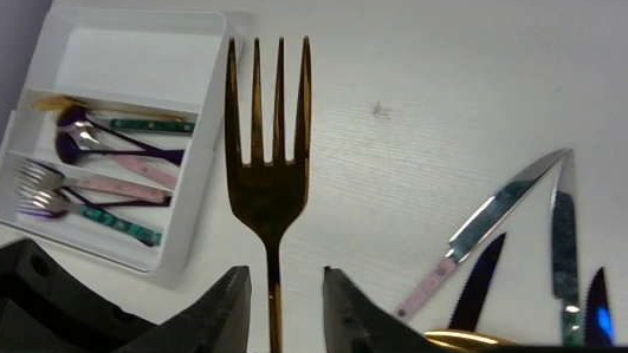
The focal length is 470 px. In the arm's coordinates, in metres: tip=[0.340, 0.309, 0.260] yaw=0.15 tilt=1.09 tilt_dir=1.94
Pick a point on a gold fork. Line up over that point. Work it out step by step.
Gold fork: at (269, 185)
Where the gripper would land: (284, 278)
Offset right in the image: about 0.003 m
Offset up in the image: about 0.026 m
Image right, in the arm's axes = (cos(yaw), sin(yaw)) = (cos(0.15), sin(0.15)) = (0.989, 0.149)
Image up, in the arm's axes = (-sin(yaw), cos(yaw)) = (-0.149, 0.989)
Move = offset right * image right + offset up * image up = 0.003 * (0.989, 0.149) + 0.026 * (-0.149, 0.989) = (-0.001, 0.026) m
Goal = tip + move = (0.340, 0.309) + (-0.001, 0.026) = (0.339, 0.335) m
Length of the move = sqrt((-0.001)^2 + 0.026^2) = 0.026 m
Lined up to begin with (within 0.02 m)? 0.026 >= 0.02, so no
